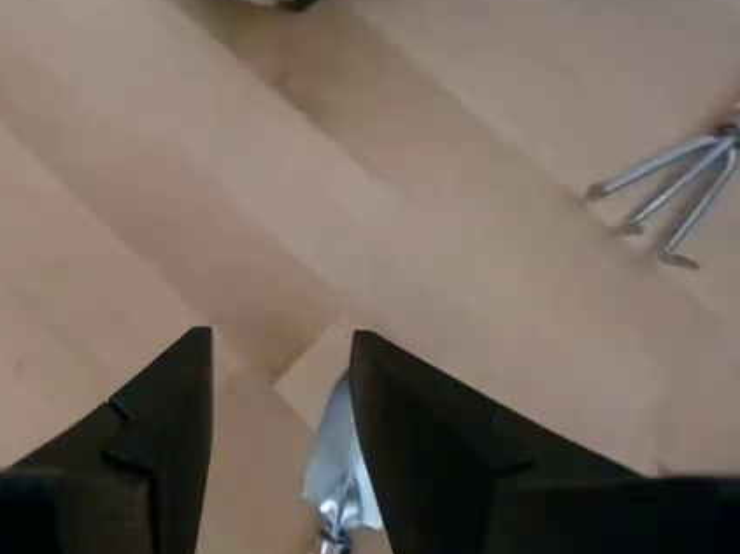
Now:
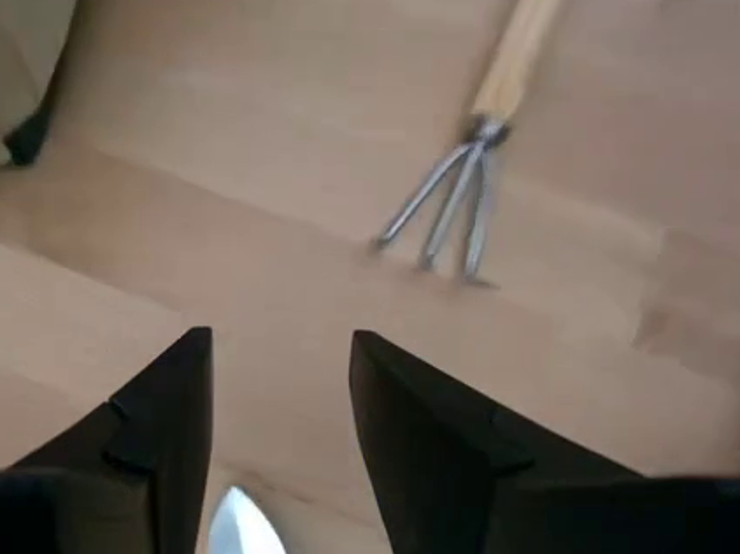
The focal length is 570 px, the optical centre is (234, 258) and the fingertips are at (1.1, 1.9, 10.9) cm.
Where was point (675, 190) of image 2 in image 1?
out of view
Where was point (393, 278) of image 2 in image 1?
[589, 234]
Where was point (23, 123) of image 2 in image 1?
out of view
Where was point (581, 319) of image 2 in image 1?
out of view
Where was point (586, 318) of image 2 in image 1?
out of view
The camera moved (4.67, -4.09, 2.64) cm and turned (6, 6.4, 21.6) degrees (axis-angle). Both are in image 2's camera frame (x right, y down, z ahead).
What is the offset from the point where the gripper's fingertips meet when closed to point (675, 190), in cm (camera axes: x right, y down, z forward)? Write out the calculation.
In image 1: out of view, so can't triangulate
Depth by eye: about 20.9 cm
Right of the camera: about 16.4 cm
Down from the camera: about -2.5 cm
Offset = (right, down, depth) - fingertips = (16.4, -2.5, 20.9) - (1.1, 1.9, 10.9) = (15.3, -4.4, 10.0) cm
Is that point where the fingertips would close? no
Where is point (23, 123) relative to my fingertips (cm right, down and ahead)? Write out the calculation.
In image 1: out of view, so can't triangulate
Depth by eye: about 20.8 cm
Right of the camera = (x - centre x) * depth / focal length = (23 - 234) * 20.8 / 570 = -7.7 cm
Down from the camera = (y - centre y) * depth / focal length = (123 - 258) * 20.8 / 570 = -4.9 cm
Offset = (right, down, depth) - fingertips = (-7.7, -4.9, 20.8) - (1.1, 1.9, 10.9) = (-8.8, -6.8, 9.9) cm
Is that point where the fingertips would close? no
